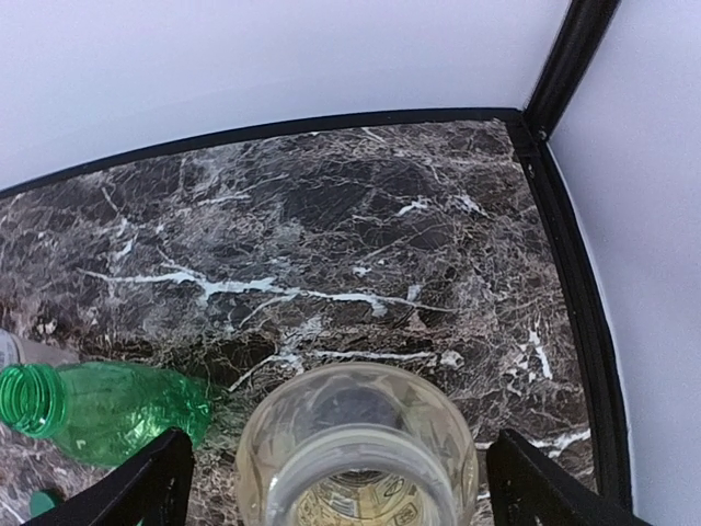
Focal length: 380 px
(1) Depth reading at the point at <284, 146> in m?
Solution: The camera is 0.332 meters from the point at <284, 146>.
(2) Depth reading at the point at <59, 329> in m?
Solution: The camera is 0.273 meters from the point at <59, 329>.
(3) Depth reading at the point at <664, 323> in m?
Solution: The camera is 0.222 meters from the point at <664, 323>.
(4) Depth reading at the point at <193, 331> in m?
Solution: The camera is 0.269 meters from the point at <193, 331>.
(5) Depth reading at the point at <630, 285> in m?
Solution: The camera is 0.265 meters from the point at <630, 285>.
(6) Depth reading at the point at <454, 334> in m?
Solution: The camera is 0.260 meters from the point at <454, 334>.
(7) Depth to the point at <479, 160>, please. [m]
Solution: The depth is 0.318 meters.
